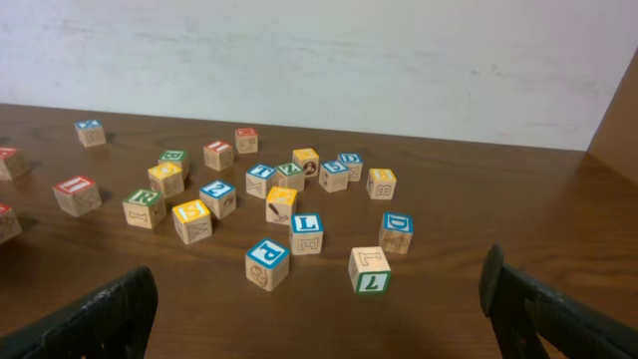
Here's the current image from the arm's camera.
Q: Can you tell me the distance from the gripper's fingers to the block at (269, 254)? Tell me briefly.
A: Straight-line range from the fingertips to the block at (269, 254): 7.8 in.
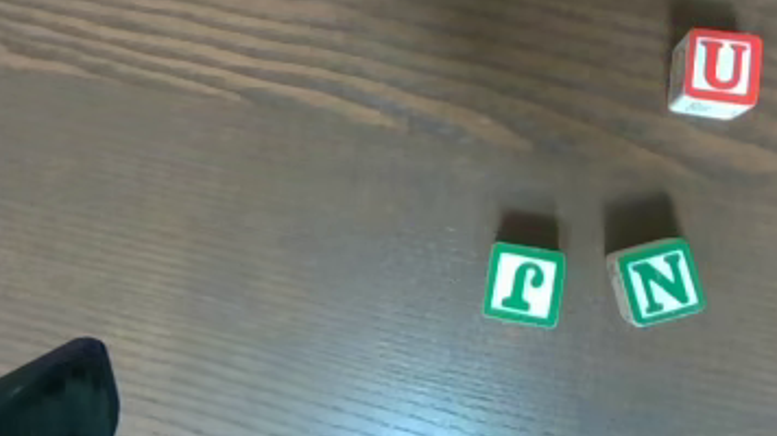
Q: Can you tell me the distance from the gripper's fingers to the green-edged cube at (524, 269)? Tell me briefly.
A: Straight-line range from the fingertips to the green-edged cube at (524, 269): 7.6 in.
